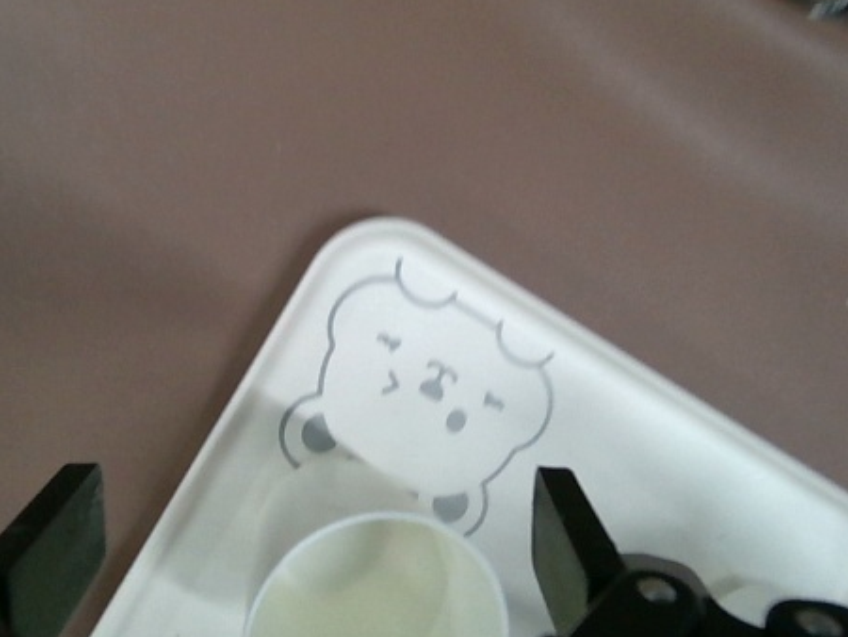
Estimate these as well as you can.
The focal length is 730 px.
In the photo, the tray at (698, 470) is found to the right of the gripper.
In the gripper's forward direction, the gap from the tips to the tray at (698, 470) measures 14.4 centimetres.
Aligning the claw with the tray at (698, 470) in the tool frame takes 15.4 centimetres to the right and 5.4 centimetres down.
